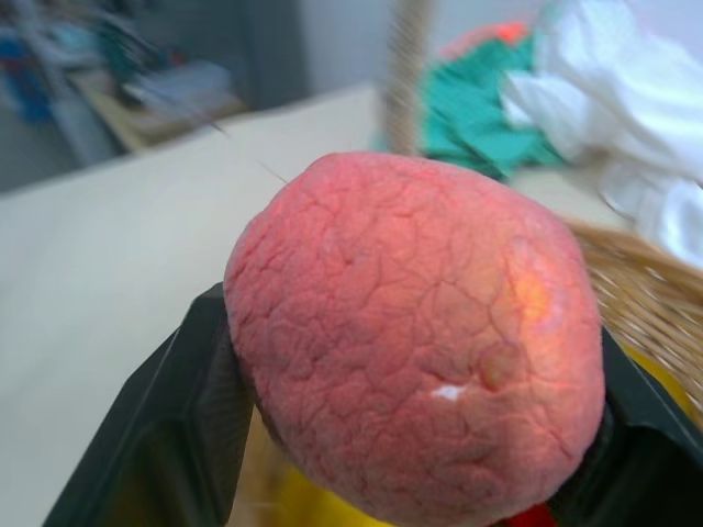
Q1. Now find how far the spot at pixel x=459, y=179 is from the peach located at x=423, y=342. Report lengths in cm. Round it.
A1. 3 cm.

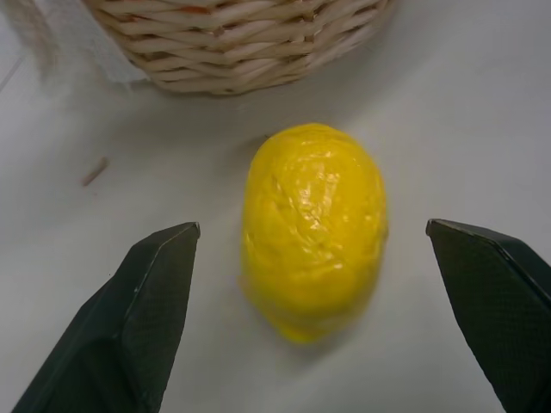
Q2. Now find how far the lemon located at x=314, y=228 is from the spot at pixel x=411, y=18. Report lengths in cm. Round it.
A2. 15 cm.

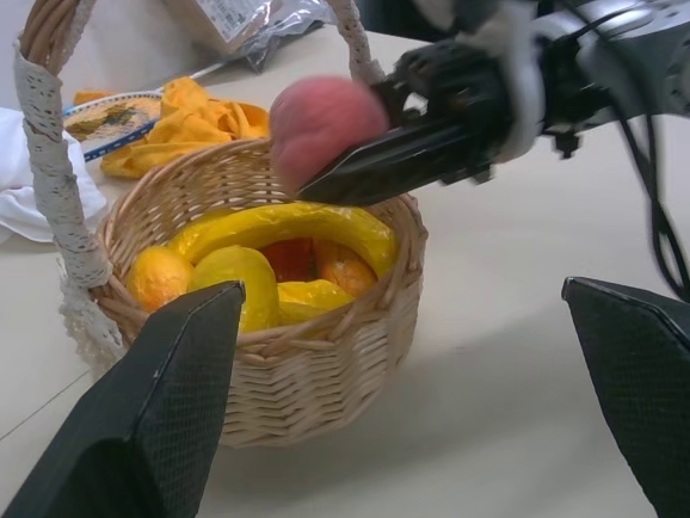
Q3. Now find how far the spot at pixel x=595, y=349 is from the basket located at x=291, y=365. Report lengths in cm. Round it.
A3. 16 cm.

